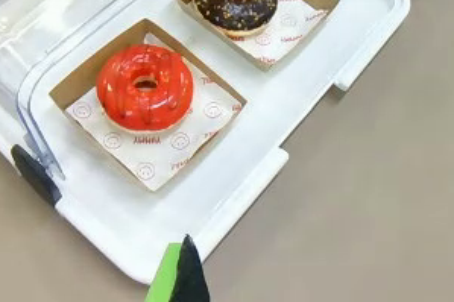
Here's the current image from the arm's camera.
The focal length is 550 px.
Query: Find the true width of the red donut at pixel [145, 85]. (in cm) A rough figure will do. Use a full sentence.
Result: The estimated width of the red donut at pixel [145, 85] is 9 cm.
Query: Checking: how far is the red donut at pixel [145, 85] from my camera right now (cm)? A rough figure will do. Use a full sentence.
Result: From the viewpoint of this photo, the red donut at pixel [145, 85] is 51 cm away.
